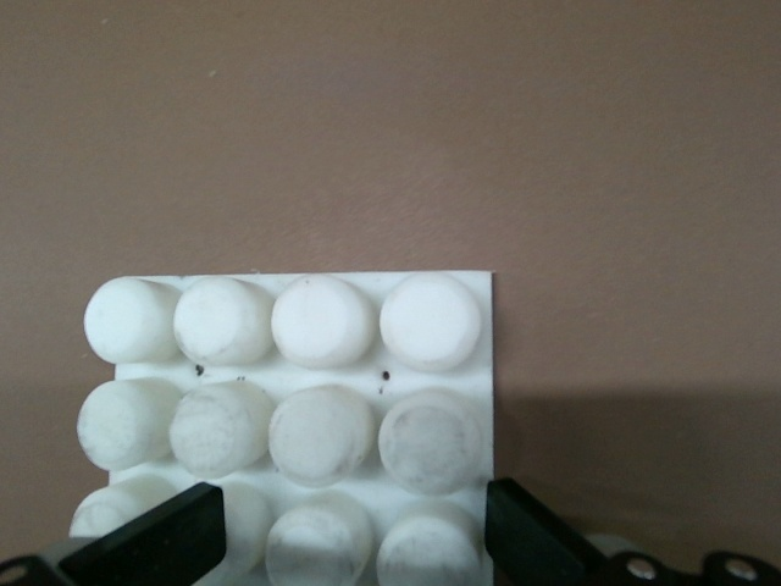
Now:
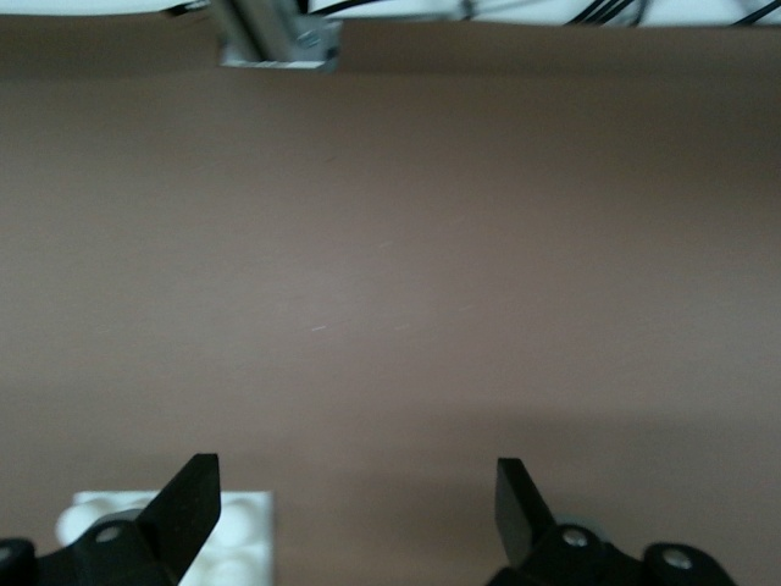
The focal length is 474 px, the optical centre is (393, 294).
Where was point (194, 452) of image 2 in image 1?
[285, 185]
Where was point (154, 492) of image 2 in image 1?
[216, 268]
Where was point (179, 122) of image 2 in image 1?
out of view
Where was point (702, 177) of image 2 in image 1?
out of view
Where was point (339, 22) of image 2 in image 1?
out of view
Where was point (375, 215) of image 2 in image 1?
out of view
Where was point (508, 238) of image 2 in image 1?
out of view
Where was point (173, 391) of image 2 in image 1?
[239, 85]
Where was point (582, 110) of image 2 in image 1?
out of view
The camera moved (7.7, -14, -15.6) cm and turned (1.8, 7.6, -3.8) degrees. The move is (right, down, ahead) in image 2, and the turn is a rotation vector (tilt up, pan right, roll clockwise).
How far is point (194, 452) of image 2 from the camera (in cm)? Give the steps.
Same point in image 1: (285, 185)
Lens distortion: small
Without the rotation = (285, 185) rotated by (-1.8, -7.6, 3.8) degrees = (225, 187)
Shift in y = 187 - 452 = -265 px
Pixels from centre = 187 - 294 = -107 px
Depth = (focal length * move down - pixels from centre * move ahead) / shift = (474 * (-14) - (-107) * (-15.6)) / (-265) = (-6636 - 1669.2) / (-265) = -8305.2 / (-265) = 31.3 cm
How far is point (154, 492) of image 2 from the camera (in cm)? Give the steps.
Same point in image 1: (216, 268)
Lens distortion: small
Without the rotation = (216, 268) rotated by (-1.8, -7.6, 3.8) degrees = (142, 267)
Shift in y = 267 - 492 = -225 px
Pixels from centre = 267 - 294 = -27 px
Depth = (focal length * move down - pixels from centre * move ahead) / shift = (474 * (-14) - (-27) * (-15.6)) / (-225) = (-6636 - 421.2) / (-225) = -7057.2 / (-225) = 31.4 cm
